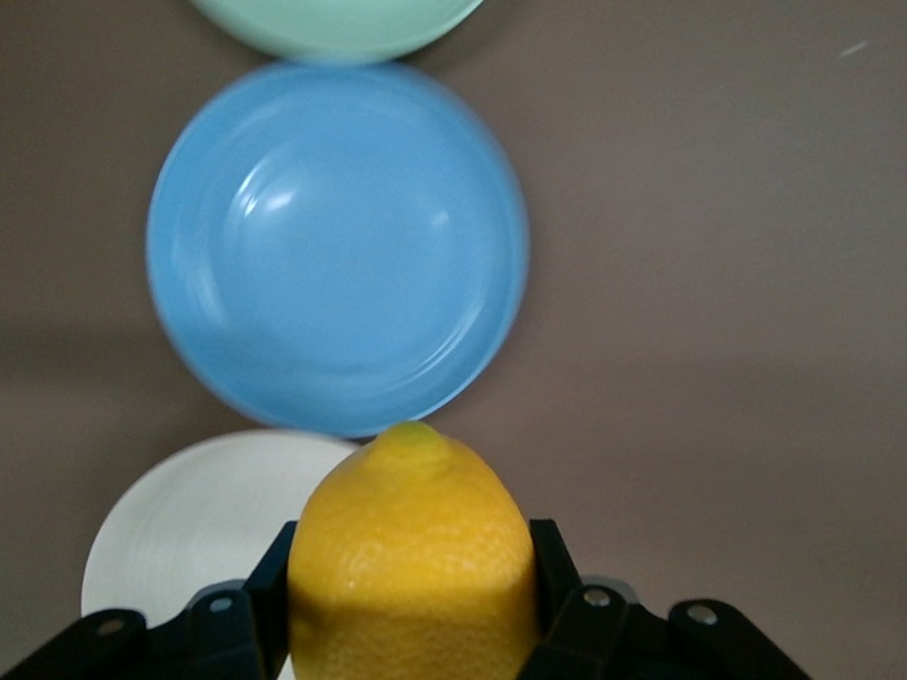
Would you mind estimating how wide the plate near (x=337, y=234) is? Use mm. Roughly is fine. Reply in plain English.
The span of the plate near (x=337, y=234) from edge to edge is 199 mm.
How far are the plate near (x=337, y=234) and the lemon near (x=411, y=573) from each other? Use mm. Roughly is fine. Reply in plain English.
The plate near (x=337, y=234) and the lemon near (x=411, y=573) sit about 228 mm from each other.
